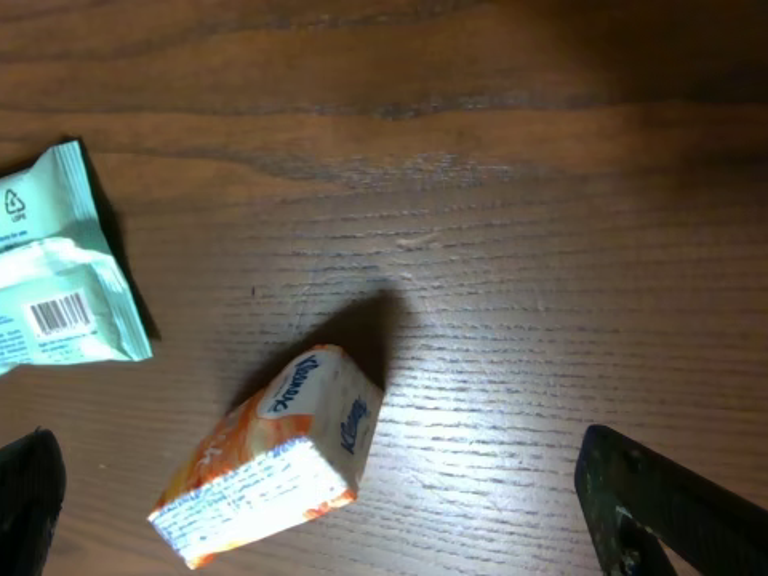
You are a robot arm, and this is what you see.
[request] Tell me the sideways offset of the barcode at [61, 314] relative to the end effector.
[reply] Probably 9.8 cm left.
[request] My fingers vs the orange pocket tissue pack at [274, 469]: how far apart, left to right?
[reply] Roughly 1.0 cm left.
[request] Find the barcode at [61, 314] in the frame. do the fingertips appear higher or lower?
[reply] The fingertips are lower in the frame.
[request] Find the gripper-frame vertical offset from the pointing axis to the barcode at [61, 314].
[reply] Move the gripper 2.3 cm down.
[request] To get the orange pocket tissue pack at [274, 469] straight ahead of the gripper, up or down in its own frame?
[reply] It's down.
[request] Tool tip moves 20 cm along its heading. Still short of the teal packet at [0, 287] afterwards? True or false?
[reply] false
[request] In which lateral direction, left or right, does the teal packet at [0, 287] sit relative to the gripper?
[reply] Going by the photo, left.
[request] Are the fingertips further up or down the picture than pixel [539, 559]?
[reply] The fingertips are further up in the picture.
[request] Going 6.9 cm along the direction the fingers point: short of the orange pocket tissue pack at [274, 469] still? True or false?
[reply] false
